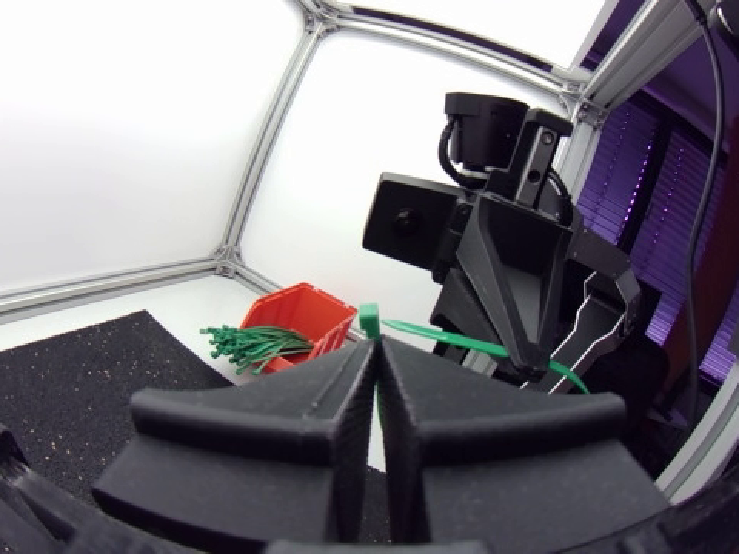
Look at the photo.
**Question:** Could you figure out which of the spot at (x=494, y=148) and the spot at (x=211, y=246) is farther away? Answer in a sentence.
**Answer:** Between the spot at (x=211, y=246) and the spot at (x=494, y=148), the one that lies farther from the camera is the spot at (x=211, y=246).

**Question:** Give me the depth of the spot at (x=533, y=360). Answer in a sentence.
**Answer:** The distance between the lens and the spot at (x=533, y=360) is 9cm.

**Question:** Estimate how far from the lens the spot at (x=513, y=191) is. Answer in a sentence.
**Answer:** The camera is separated from the spot at (x=513, y=191) by 16cm.

